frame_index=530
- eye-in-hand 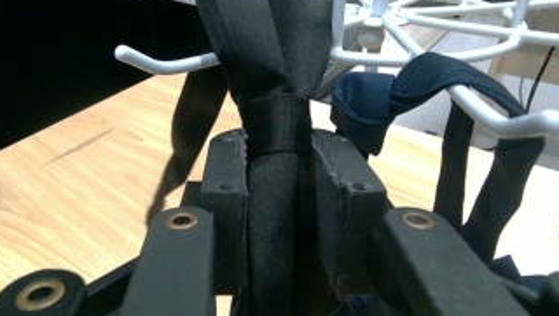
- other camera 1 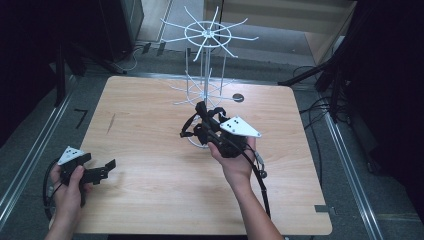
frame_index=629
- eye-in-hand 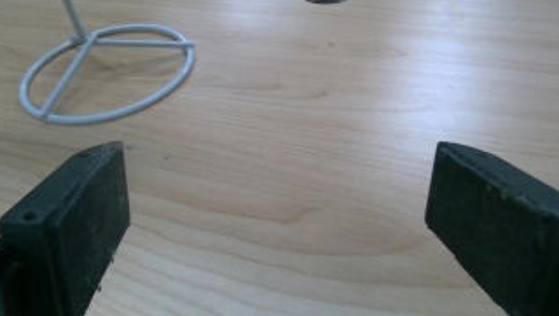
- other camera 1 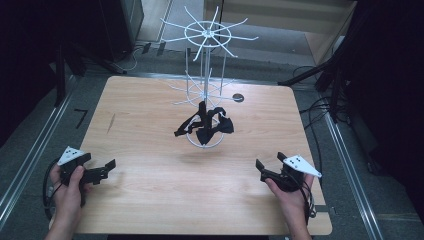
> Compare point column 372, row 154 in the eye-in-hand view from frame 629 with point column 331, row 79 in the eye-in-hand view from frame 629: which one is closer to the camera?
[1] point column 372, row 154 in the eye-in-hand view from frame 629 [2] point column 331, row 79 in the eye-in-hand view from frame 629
1
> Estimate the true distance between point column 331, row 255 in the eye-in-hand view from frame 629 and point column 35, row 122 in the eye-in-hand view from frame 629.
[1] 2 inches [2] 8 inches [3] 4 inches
2
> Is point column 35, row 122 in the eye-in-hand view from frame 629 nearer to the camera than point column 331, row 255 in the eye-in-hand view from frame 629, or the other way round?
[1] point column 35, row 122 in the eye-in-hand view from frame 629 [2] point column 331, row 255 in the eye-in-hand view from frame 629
2
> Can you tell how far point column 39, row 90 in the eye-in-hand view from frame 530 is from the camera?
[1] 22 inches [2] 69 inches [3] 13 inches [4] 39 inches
4
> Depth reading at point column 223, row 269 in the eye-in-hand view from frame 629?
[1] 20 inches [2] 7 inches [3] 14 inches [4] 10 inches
2
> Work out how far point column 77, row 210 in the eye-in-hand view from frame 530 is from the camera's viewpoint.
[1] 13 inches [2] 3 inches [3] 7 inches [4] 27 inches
1
